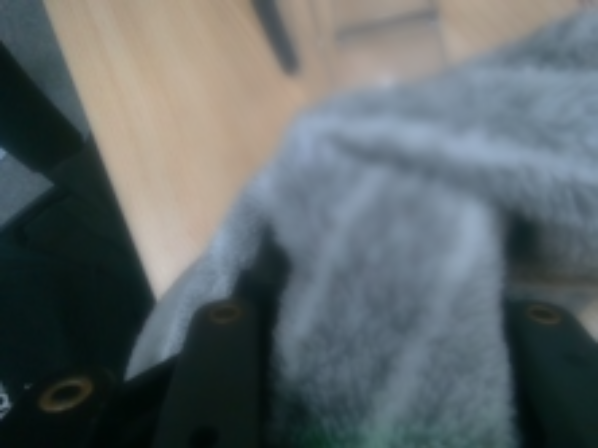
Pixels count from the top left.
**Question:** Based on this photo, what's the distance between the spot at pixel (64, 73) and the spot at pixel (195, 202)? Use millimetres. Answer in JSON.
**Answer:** {"value_mm": 1146}

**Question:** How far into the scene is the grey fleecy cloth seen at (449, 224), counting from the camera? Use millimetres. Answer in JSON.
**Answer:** {"value_mm": 70}

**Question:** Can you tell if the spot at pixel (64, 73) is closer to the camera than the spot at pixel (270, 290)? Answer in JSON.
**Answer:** {"value": false}

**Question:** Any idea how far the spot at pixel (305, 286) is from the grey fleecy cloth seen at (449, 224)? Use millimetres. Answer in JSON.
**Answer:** {"value_mm": 28}

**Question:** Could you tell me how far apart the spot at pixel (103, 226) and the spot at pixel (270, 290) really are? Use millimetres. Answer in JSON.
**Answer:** {"value_mm": 235}

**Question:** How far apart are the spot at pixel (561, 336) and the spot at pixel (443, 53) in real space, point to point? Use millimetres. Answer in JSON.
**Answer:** {"value_mm": 128}

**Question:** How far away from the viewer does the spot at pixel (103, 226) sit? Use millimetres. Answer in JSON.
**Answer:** {"value_mm": 278}

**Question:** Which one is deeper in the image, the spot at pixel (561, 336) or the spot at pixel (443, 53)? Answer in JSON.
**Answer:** {"value": "spot at pixel (443, 53)"}

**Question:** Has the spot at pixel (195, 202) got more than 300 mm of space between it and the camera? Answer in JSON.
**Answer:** {"value": false}

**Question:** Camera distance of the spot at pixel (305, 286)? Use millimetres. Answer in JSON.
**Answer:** {"value_mm": 74}

